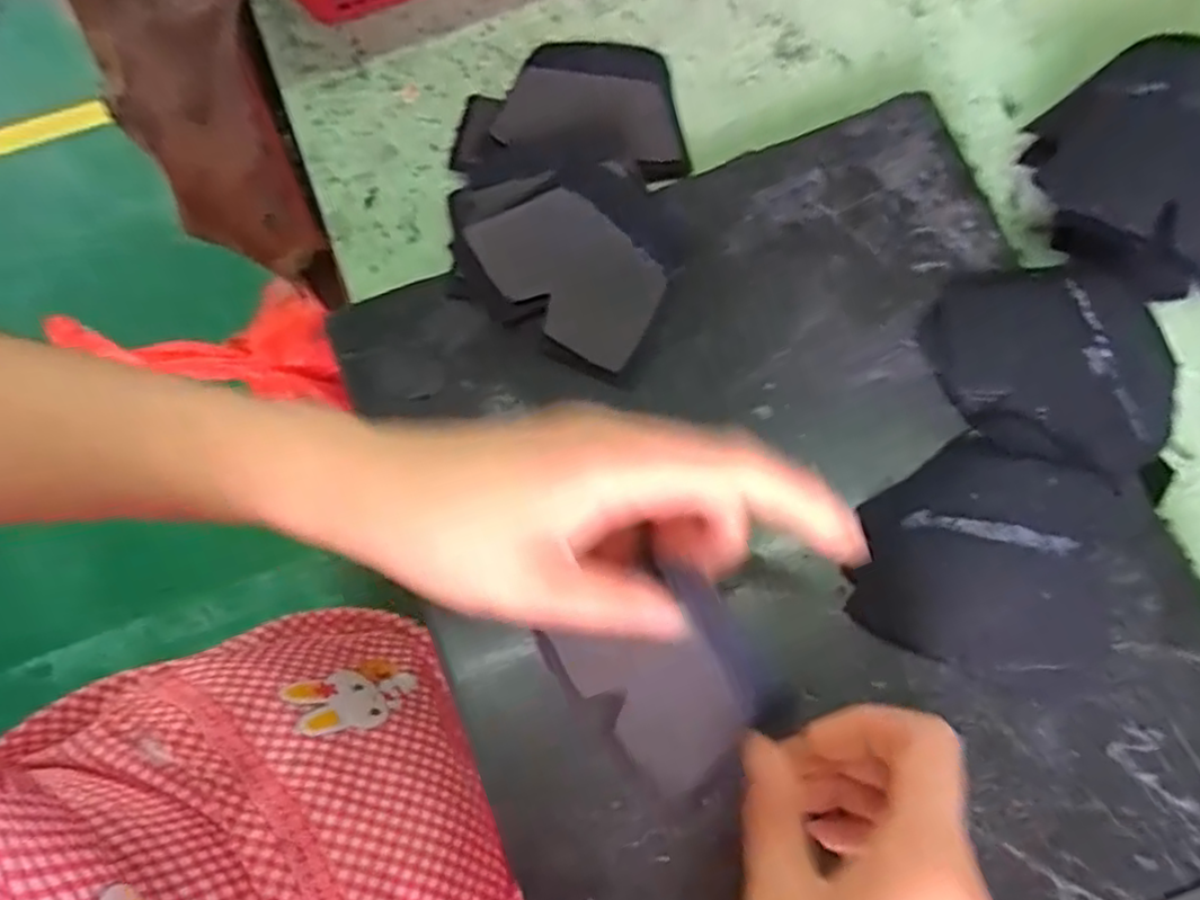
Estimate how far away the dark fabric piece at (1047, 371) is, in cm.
31.4
